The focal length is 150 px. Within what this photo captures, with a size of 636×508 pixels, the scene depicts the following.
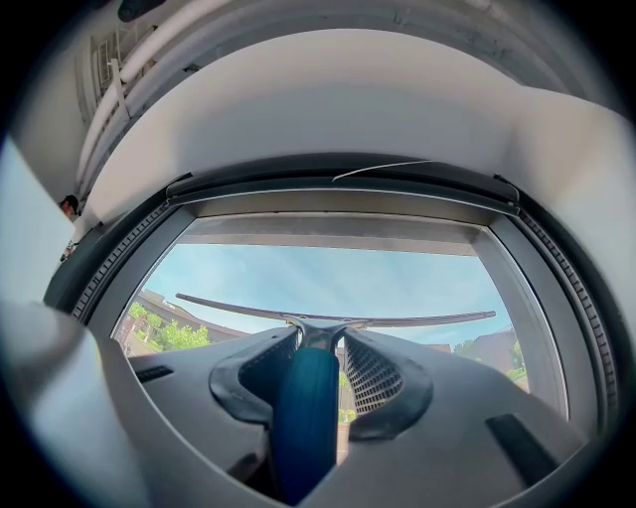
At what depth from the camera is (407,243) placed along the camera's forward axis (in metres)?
0.265

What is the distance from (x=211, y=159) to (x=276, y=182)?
0.273 metres

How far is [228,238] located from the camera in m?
0.312

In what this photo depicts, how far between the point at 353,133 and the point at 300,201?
0.593ft

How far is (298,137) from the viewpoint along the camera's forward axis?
0.271m

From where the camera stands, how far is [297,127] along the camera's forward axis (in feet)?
0.840

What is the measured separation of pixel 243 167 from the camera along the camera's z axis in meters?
0.243

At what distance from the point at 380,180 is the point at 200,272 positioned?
1.379ft

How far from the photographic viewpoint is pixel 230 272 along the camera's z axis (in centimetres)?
30.3

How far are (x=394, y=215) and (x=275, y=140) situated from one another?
30.3cm

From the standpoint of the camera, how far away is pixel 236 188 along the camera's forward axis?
0.750ft

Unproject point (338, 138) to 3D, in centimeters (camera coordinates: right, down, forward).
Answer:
(3.7, -23.9, 26.6)

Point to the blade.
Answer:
(337, 318)

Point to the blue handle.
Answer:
(304,418)

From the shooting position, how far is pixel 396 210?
0.883 feet

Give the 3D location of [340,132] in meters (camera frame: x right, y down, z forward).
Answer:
(0.040, -0.247, 0.257)
